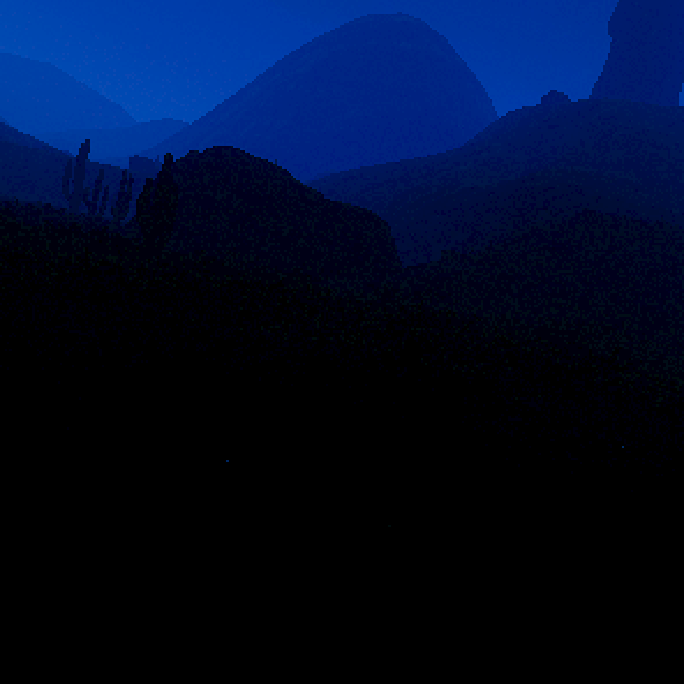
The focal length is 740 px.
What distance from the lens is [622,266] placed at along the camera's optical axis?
3240cm

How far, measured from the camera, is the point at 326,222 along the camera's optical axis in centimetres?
3150

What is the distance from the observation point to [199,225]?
32.2 meters

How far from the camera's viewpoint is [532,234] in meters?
36.7

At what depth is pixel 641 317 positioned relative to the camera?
28408 mm

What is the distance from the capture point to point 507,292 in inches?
1175

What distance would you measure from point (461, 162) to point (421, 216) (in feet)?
64.9

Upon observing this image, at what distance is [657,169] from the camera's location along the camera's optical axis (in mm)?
58718

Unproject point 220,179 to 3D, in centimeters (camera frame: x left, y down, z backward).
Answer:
(508, -701, -3255)

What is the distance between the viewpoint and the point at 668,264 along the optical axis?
111 ft

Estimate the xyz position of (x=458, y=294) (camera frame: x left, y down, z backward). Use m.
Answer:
(-4.69, -1.90, -29.18)

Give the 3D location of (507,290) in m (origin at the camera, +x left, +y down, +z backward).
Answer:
(-6.86, -2.16, -29.96)

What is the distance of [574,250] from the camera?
33.6m
